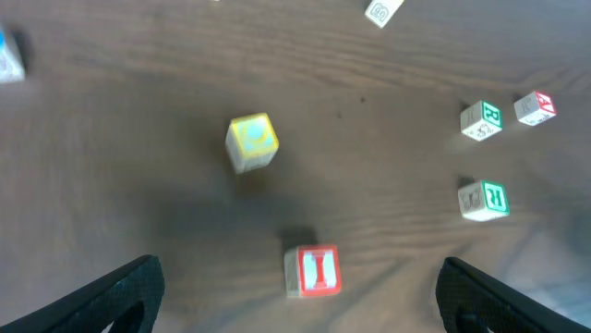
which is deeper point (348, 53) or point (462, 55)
That's point (462, 55).
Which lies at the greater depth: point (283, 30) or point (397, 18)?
Looks like point (397, 18).
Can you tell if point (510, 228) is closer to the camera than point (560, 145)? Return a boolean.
true
